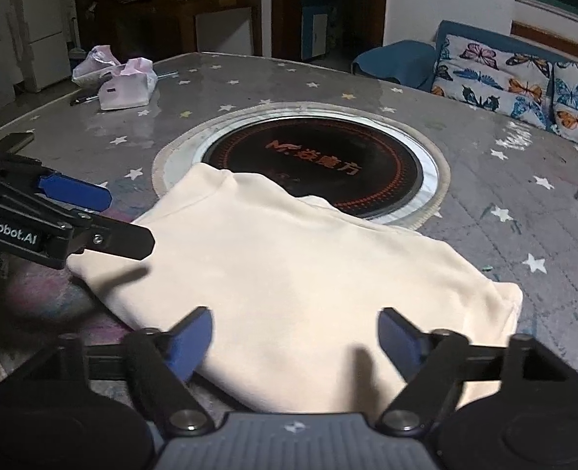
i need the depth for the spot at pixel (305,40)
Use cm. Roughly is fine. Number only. 309
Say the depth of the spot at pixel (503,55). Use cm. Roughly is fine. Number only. 148
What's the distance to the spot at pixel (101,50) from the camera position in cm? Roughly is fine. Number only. 57
